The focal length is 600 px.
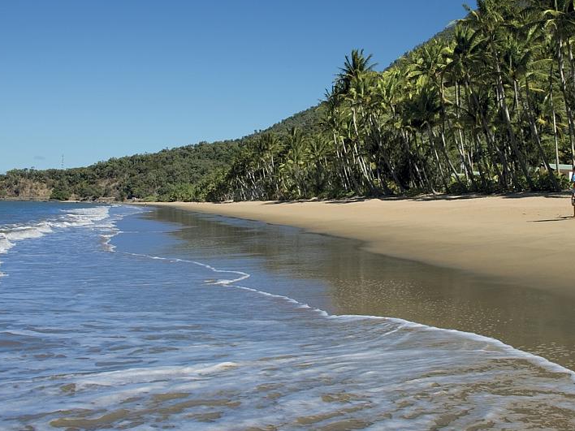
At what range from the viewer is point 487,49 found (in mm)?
39213

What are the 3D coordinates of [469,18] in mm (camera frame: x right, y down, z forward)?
(11888, -12992, 40199)

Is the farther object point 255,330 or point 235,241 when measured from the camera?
point 235,241

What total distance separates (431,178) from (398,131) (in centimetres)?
529

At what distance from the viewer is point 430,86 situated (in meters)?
48.2

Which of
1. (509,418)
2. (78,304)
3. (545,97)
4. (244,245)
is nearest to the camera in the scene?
(509,418)

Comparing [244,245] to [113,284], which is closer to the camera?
[113,284]

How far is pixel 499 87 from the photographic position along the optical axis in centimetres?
3922

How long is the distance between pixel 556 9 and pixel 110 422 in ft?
115

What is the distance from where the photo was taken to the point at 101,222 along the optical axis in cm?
4096

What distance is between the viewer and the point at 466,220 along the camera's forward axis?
2364 cm

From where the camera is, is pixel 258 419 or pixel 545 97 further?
pixel 545 97

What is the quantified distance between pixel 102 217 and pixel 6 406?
50.5 m

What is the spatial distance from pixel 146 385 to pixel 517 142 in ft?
151

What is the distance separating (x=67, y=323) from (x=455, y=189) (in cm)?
4356

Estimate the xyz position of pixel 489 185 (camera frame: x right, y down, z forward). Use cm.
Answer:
(1398, -213, 4321)

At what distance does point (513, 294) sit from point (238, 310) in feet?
12.4

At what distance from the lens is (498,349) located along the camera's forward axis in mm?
5541

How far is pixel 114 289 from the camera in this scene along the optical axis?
972 centimetres

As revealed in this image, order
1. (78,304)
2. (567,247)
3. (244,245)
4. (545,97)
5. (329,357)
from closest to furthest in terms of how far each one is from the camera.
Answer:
1. (329,357)
2. (78,304)
3. (567,247)
4. (244,245)
5. (545,97)

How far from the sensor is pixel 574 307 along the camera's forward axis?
293 inches

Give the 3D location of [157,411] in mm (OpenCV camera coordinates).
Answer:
(-849, 1278, 3951)

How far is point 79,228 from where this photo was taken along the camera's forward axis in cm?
3276
